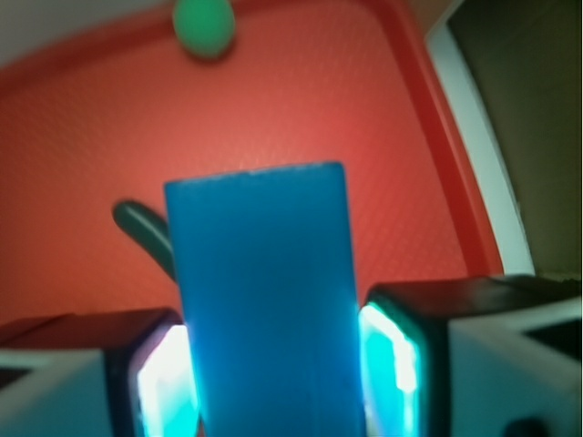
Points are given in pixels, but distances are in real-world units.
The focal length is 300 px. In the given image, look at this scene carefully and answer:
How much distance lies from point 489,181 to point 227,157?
19.9 centimetres

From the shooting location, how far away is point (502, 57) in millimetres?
199

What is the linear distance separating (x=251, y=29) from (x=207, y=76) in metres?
0.050

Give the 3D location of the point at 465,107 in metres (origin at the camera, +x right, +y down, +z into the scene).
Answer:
(0.147, -0.089, 0.224)

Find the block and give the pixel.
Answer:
(261,300)

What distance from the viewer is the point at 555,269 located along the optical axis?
0.679ft

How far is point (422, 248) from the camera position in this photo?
0.215 metres

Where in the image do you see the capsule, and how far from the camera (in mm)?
[147,232], 183 mm

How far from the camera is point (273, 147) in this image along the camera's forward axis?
0.705ft

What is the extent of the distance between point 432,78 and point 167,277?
234 mm

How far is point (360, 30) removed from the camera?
0.729 feet

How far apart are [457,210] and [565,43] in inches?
4.84

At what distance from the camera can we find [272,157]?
0.215 m

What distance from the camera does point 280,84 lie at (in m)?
0.218

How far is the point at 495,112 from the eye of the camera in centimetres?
21.8

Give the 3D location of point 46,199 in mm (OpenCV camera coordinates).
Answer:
(-168, -17, 208)
